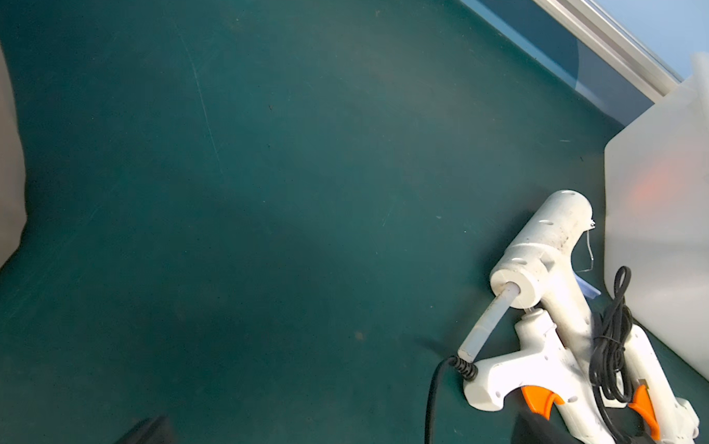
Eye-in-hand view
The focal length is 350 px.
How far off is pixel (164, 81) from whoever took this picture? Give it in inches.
about 8.5 inches
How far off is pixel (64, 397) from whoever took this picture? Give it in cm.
about 14.6 centimetres
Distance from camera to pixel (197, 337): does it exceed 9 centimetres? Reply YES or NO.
YES
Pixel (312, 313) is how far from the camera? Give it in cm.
about 20.7 centimetres
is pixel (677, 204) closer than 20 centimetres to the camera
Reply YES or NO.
NO
